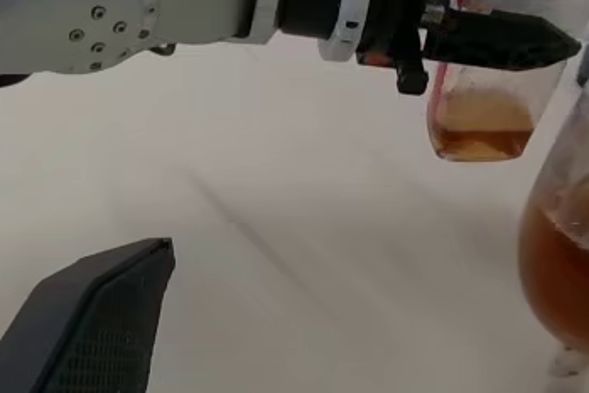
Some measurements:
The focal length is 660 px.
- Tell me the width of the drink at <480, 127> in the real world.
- The estimated width of the drink at <480, 127> is 5.1 cm.
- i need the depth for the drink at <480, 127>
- In this image, the depth of the drink at <480, 127> is roughly 33.3 cm.
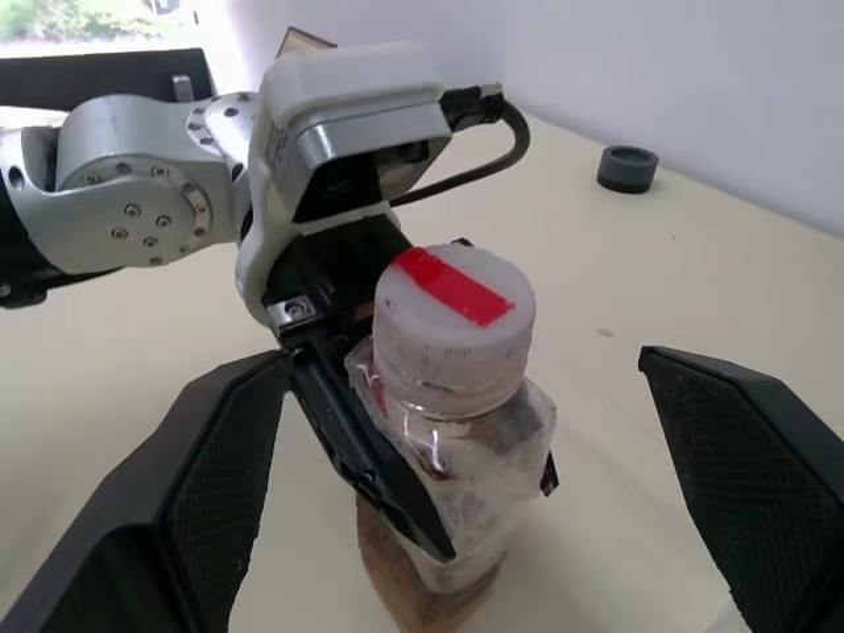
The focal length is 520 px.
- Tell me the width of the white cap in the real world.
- The estimated width of the white cap is 3.7 cm.
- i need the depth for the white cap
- In this image, the depth of the white cap is roughly 11.6 cm.
